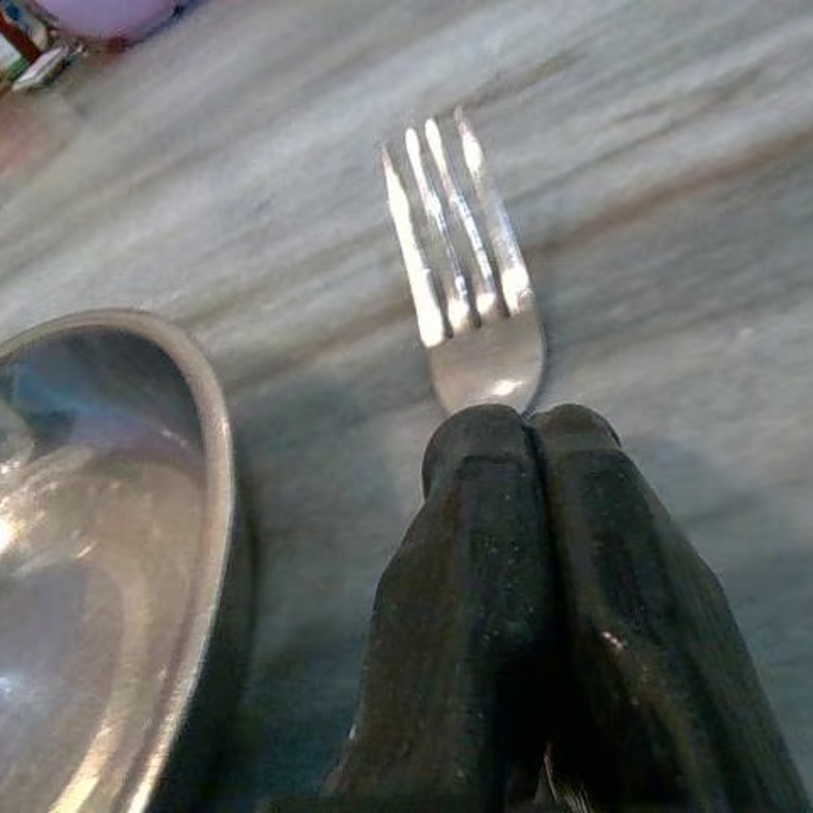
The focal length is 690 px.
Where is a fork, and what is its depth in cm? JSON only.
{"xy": [481, 334], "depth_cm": 13.1}
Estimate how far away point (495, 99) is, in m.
0.185
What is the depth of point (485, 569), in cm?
6.1
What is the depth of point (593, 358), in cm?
11.9
